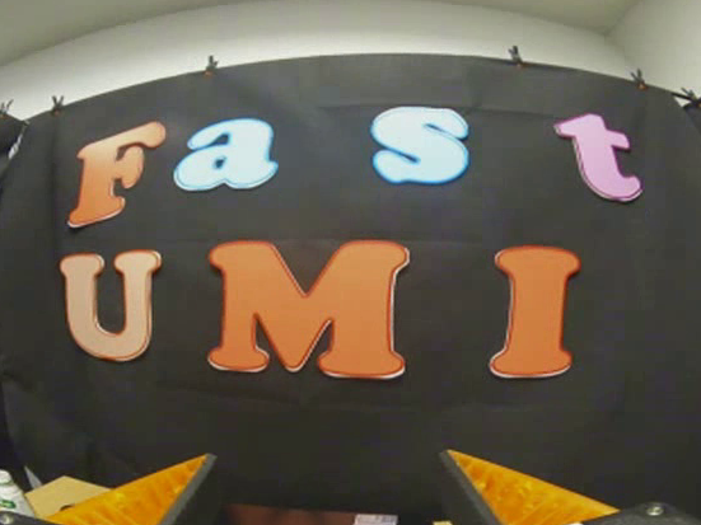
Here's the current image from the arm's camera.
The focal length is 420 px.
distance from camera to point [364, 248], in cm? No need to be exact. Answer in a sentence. In this image, the depth of point [364, 248] is roughly 77 cm.
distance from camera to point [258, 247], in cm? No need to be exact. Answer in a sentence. In this image, the depth of point [258, 247] is roughly 80 cm.
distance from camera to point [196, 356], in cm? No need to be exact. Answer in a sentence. In this image, the depth of point [196, 356] is roughly 78 cm.
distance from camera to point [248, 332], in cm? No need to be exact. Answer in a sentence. In this image, the depth of point [248, 332] is roughly 77 cm.
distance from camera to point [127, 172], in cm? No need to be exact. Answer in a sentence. In this image, the depth of point [127, 172] is roughly 88 cm.
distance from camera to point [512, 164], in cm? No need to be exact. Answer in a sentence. In this image, the depth of point [512, 164] is roughly 78 cm.
